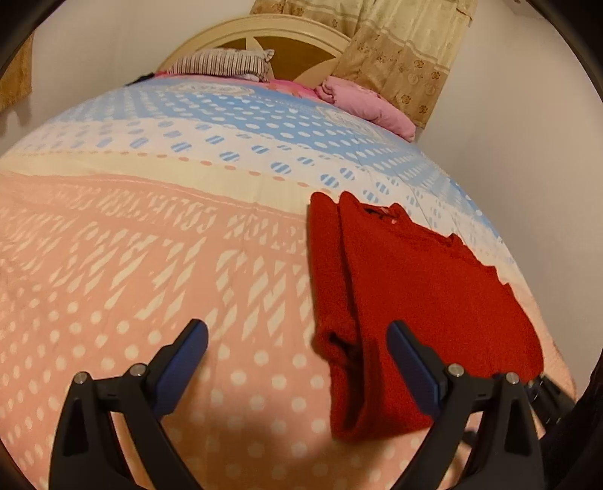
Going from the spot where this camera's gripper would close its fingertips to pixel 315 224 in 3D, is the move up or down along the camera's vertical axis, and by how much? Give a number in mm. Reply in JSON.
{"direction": "up", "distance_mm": 65}

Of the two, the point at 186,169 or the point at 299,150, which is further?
the point at 299,150

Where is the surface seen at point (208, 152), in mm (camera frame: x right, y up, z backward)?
(-117, 141, -274)

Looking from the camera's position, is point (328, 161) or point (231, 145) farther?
point (328, 161)

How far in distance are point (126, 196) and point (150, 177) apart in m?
0.040

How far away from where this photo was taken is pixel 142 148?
0.244 meters

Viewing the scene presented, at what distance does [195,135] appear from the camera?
30.0 centimetres

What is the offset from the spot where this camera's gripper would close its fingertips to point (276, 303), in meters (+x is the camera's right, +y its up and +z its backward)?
(-0.013, 0.002, -0.032)

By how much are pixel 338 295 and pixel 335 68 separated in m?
1.653

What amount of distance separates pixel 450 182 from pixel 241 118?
827 mm

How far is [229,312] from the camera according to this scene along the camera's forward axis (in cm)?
14.7

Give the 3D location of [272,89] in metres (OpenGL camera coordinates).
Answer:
(-0.105, 0.800, -0.885)

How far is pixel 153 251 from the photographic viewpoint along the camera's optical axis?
158 mm

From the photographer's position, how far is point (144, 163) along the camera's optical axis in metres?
0.223

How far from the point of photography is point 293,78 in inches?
48.39

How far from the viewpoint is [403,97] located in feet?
4.095

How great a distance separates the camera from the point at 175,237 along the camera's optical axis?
0.567 ft

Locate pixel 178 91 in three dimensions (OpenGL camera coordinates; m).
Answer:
(-0.391, 0.554, -0.549)

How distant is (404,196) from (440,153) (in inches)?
70.39

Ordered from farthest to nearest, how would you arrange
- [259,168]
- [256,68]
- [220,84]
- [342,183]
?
[256,68]
[220,84]
[342,183]
[259,168]

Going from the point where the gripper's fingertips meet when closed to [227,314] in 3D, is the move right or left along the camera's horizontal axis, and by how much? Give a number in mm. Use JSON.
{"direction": "left", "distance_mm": 44}

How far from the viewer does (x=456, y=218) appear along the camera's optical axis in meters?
0.442

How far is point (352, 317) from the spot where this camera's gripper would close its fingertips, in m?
0.039

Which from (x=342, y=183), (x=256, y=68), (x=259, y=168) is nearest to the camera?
(x=259, y=168)

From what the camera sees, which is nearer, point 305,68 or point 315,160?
point 315,160

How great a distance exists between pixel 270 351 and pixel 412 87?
188.7 centimetres

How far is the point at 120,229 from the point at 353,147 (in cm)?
52.2
